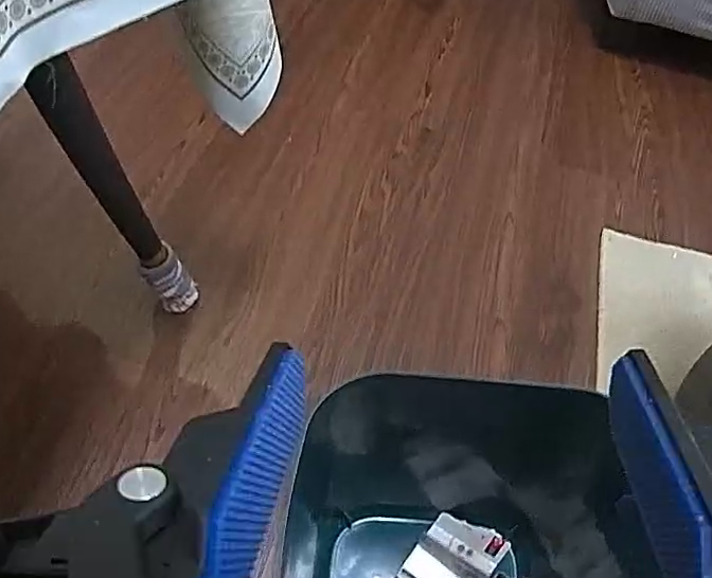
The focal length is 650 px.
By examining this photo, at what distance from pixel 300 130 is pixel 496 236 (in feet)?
1.083

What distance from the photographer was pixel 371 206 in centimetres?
86.5

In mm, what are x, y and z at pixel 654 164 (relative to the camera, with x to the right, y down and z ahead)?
(473, -191, 946)

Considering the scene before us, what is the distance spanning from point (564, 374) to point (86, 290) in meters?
0.581

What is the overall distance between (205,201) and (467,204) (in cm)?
35.6

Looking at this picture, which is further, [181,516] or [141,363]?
[141,363]

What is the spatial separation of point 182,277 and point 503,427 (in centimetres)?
42.1

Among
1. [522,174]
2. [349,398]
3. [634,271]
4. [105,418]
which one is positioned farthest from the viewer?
[522,174]

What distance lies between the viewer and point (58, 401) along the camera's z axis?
0.673 meters

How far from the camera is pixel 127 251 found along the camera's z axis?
0.797m

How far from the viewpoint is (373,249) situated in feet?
2.698

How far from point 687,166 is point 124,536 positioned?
106.5cm

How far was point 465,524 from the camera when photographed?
60.6 cm

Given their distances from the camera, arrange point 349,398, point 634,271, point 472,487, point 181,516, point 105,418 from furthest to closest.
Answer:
point 634,271 > point 105,418 > point 472,487 > point 349,398 > point 181,516

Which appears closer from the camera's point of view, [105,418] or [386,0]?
[105,418]

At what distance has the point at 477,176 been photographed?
2.983 feet

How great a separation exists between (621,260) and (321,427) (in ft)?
1.913

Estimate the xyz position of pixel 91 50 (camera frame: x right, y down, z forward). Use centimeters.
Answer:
(-48.1, -40.0, 103.2)

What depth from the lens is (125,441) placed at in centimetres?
65.5

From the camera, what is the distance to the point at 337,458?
49.0 centimetres

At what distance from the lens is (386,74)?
3.385ft

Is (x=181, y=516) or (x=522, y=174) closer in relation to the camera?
(x=181, y=516)

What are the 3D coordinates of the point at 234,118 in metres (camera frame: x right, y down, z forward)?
(-0.099, -0.134, 0.504)
